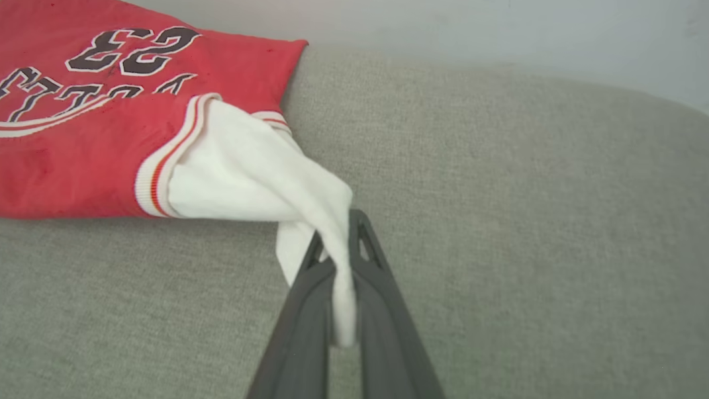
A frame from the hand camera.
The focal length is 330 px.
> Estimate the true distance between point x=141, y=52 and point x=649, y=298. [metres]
~0.387 metres
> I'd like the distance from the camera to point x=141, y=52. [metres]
Roughly 0.259 metres from the viewpoint.
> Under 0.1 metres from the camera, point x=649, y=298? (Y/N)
N
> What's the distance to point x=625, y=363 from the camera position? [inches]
Close to 6.0 inches.
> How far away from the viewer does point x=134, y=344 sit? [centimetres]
It's 14.0 centimetres away.
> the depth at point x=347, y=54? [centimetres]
26.6 centimetres, roughly.
